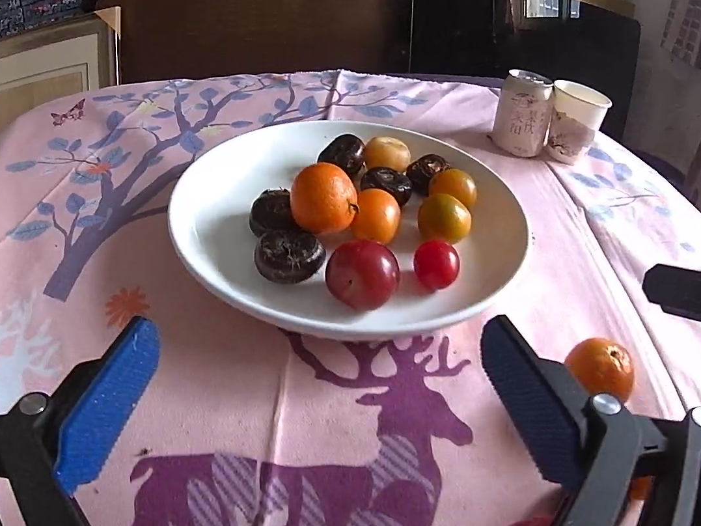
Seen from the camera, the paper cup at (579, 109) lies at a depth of 36 cm.
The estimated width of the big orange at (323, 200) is 4 cm.
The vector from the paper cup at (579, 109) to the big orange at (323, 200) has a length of 32 cm.
